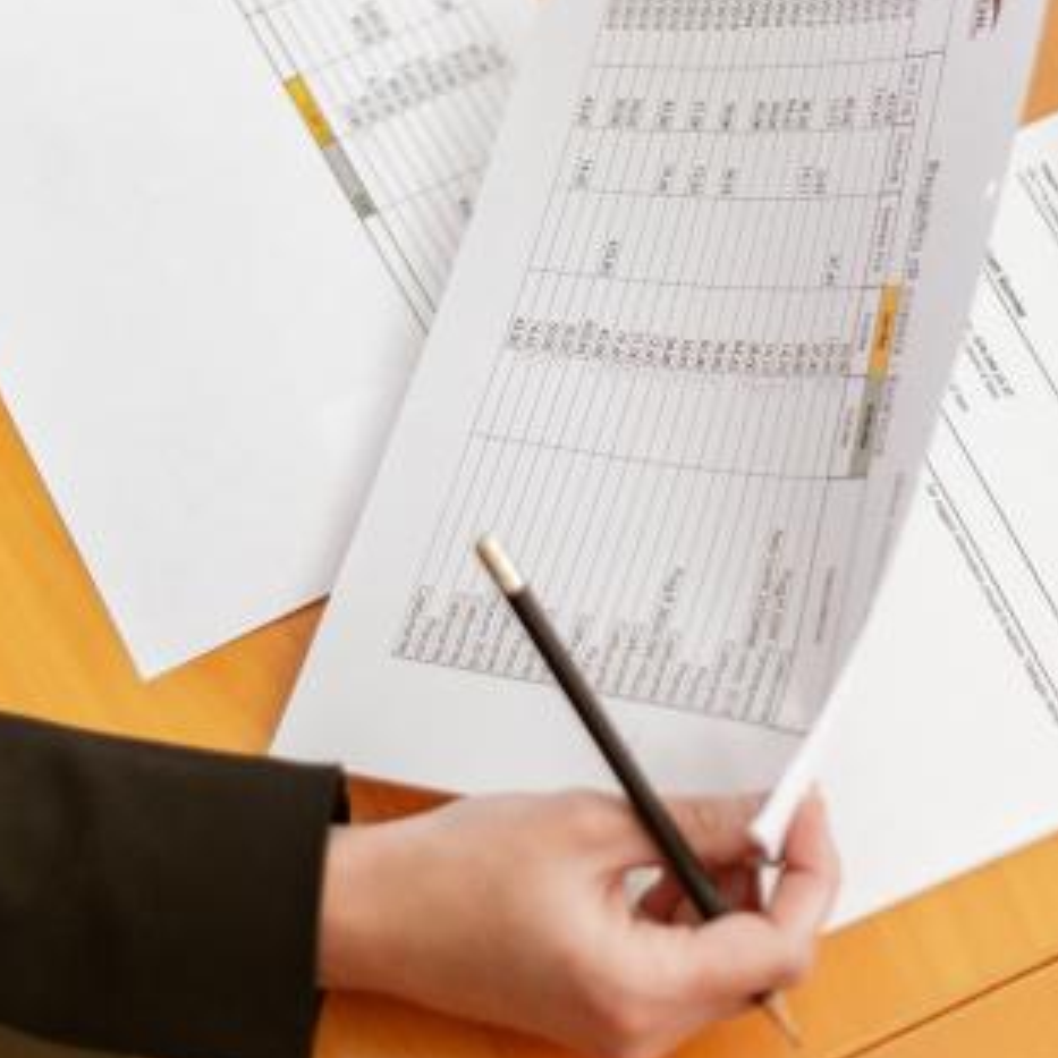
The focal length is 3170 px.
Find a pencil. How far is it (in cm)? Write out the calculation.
Position in the image: (617, 753)
Endpoints: (481, 542), (801, 1039)
Apparent size = sqrt((801 - 481)^2 + (1039 - 542)^2) = 591 px
Real size ≈ 15.9 cm
Depth = focal length * real size / apparent size = 3170 * 15.9 / 591 = 85.3 cm
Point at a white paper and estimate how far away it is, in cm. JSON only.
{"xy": [692, 324], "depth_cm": 93.3}
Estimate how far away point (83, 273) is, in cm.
97.5
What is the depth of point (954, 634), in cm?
92.4
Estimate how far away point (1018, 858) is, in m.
0.905
